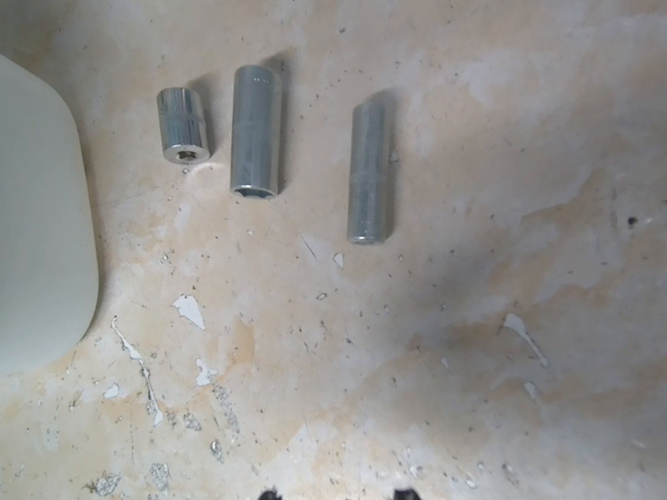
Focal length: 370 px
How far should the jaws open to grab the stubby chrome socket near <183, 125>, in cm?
About 1.9 centimetres
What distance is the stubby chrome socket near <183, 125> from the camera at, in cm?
About 16.0 centimetres
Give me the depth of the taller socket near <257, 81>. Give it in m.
About 0.148 metres
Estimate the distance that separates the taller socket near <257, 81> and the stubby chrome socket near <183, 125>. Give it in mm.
About 38 millimetres
